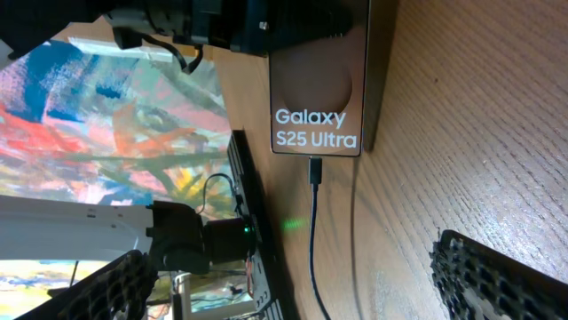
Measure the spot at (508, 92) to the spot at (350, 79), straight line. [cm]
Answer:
9.6 centimeters
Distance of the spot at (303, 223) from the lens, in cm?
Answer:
33.7 centimeters
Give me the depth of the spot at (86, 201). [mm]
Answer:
1148 millimeters
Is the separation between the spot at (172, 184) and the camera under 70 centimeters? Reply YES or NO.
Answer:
NO
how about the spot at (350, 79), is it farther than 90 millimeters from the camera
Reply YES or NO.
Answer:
YES
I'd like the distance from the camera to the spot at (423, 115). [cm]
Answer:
18.8 centimeters
